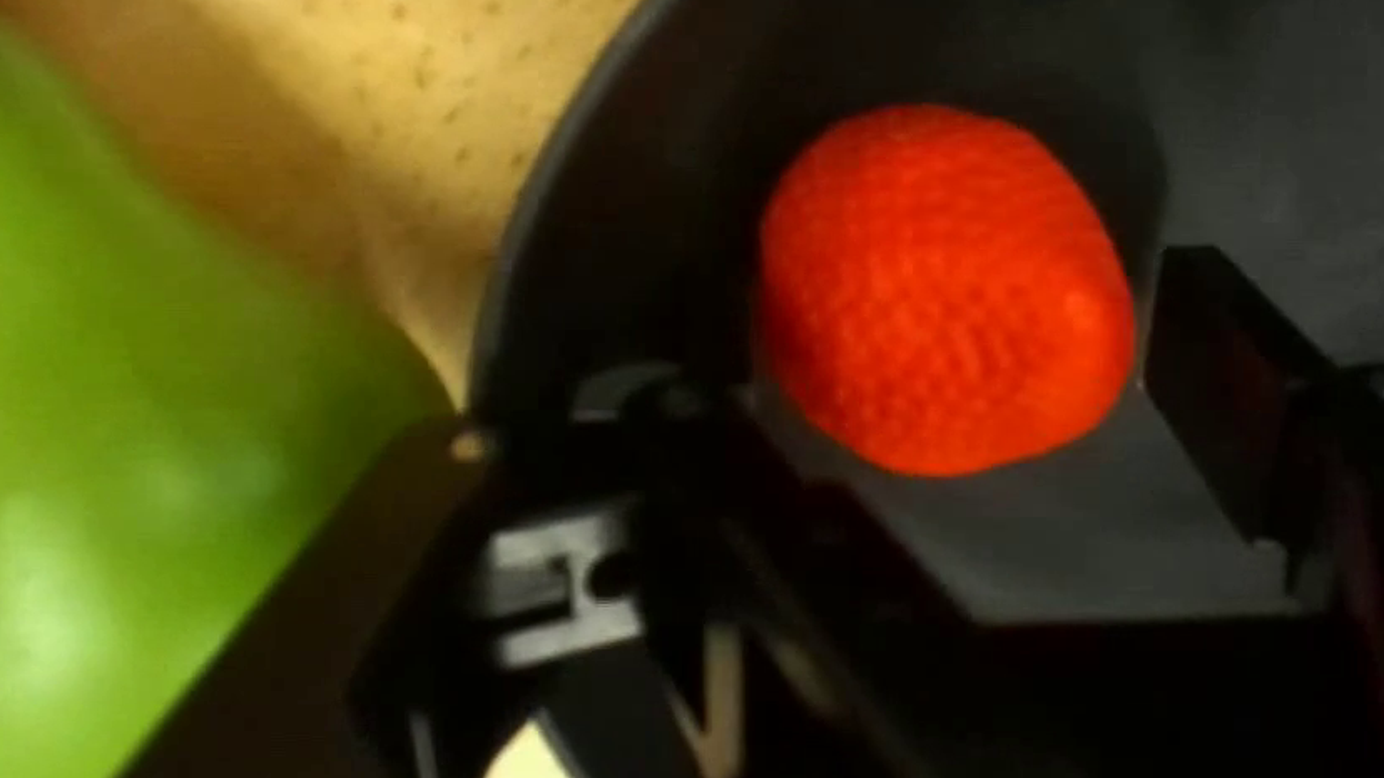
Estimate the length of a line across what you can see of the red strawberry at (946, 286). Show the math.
True size: about 4.4 cm
Edge pixels: (946, 107), (946, 477)
Size in pixels = 477 - 107 = 370 px
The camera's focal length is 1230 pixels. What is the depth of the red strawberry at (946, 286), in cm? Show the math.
Depth = focal length * true size / size in pixels = 1230 * 4.4 / 370 = 14.6 cm
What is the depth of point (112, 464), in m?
0.115
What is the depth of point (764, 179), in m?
0.150
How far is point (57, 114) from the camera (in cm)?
12.6
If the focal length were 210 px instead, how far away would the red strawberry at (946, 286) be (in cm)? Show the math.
Depth = focal length * true size / size in pixels = 210 * 4.4 / 370 = 2.5 cm
